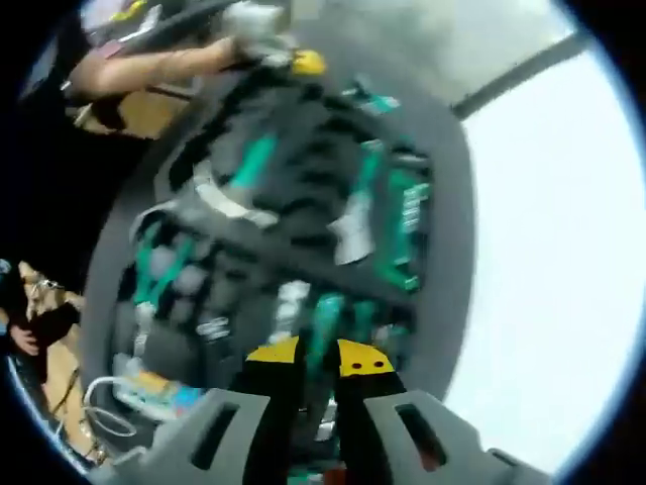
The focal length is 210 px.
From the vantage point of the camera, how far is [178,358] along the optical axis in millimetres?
161

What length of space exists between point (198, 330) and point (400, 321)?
10.12 inches

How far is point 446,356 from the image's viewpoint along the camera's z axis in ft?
1.086

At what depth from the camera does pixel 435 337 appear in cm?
32.0

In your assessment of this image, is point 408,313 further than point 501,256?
No

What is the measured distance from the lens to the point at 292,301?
0.222 metres

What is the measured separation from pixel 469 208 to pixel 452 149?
0.605 feet

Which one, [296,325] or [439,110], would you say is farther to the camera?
[439,110]

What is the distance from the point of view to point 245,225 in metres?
0.209

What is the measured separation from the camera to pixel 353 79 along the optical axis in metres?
0.383

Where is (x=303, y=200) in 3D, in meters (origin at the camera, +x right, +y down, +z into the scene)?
(-0.020, -0.047, 0.244)

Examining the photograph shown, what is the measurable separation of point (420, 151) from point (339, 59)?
31.9 cm

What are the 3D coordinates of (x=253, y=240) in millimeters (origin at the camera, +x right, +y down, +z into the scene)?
(-68, 0, 211)

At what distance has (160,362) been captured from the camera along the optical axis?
15.1 cm

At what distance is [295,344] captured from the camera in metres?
0.096

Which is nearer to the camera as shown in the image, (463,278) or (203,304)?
(203,304)

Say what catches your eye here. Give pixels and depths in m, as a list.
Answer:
- blurred toolbox [303,203]: 0.246 m

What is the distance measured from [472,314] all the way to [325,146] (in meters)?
0.477
